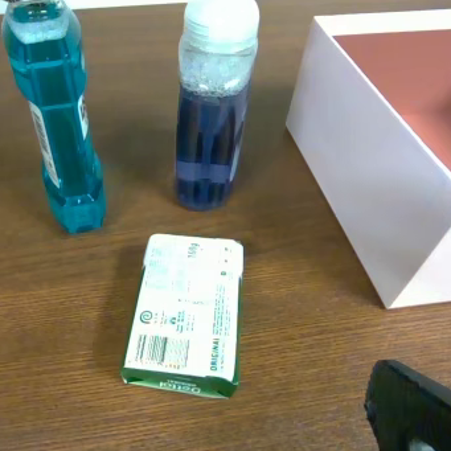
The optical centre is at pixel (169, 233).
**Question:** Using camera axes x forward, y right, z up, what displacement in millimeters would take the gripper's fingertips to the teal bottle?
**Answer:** (98, -57, 127)

